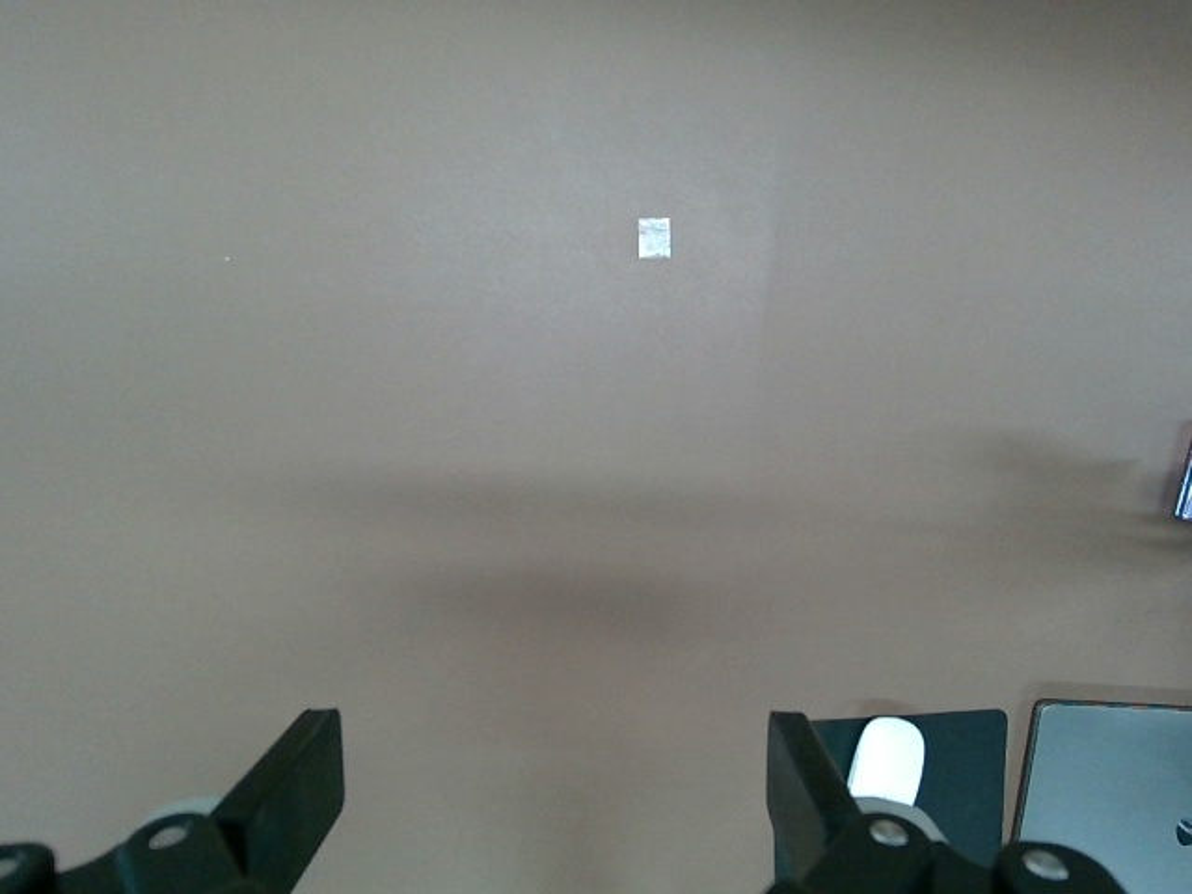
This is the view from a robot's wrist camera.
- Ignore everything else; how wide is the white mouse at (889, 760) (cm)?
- Close to 6 cm.
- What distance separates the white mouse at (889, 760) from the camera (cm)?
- Its depth is about 61 cm.
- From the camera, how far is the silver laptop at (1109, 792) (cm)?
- The camera is 63 cm from the silver laptop at (1109, 792).
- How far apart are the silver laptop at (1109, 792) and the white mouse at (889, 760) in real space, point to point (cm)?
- Approximately 20 cm.
